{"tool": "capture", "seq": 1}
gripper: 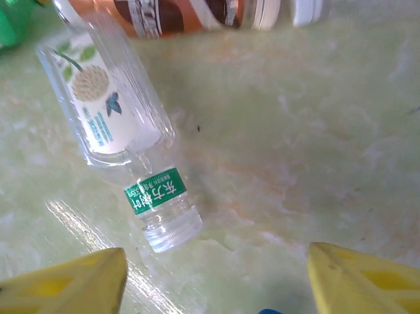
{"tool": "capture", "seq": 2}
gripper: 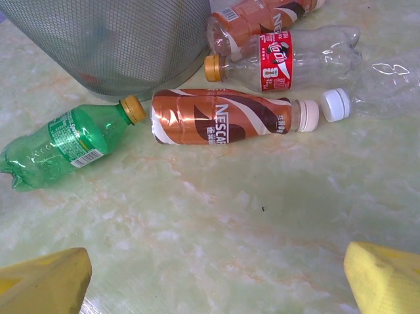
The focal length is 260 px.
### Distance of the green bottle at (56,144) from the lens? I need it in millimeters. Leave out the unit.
258

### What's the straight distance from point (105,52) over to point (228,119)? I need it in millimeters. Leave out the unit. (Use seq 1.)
101

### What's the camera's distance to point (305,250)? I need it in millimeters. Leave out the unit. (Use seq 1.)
193

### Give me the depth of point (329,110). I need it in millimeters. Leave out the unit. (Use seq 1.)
204

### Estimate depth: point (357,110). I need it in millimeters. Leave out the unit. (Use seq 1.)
202

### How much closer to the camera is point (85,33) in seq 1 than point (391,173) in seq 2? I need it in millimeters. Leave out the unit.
79

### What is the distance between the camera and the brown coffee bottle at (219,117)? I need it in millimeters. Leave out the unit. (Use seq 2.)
241

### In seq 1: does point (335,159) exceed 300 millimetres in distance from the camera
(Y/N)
N

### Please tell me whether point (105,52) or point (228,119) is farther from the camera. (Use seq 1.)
point (228,119)

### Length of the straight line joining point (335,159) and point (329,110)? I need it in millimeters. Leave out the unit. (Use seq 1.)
40

